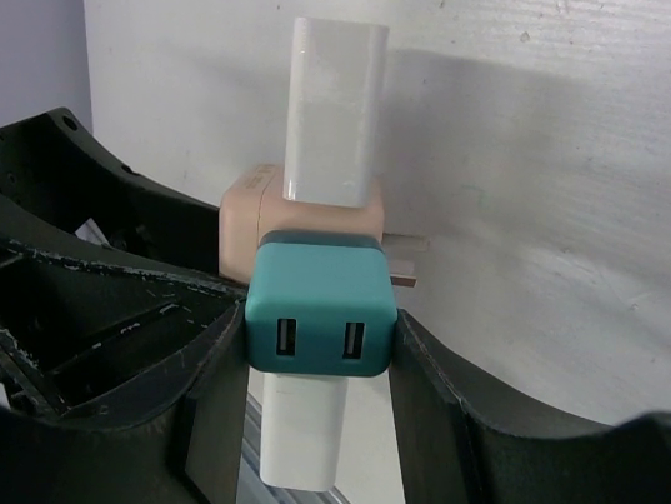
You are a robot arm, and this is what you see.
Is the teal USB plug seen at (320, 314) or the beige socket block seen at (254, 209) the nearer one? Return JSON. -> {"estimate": "teal USB plug"}
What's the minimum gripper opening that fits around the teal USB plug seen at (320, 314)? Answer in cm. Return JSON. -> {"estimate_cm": 3.8}
